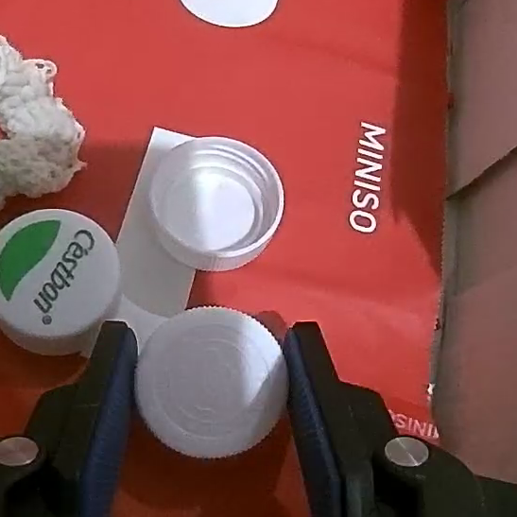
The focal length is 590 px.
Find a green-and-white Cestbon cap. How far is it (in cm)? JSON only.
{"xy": [52, 280], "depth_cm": 11.4}
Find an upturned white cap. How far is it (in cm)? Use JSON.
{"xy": [215, 204], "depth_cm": 13.2}
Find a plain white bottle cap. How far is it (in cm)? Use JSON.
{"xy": [211, 393], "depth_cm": 10.6}
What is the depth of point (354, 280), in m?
0.14
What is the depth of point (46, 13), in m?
0.16
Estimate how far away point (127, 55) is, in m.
0.16
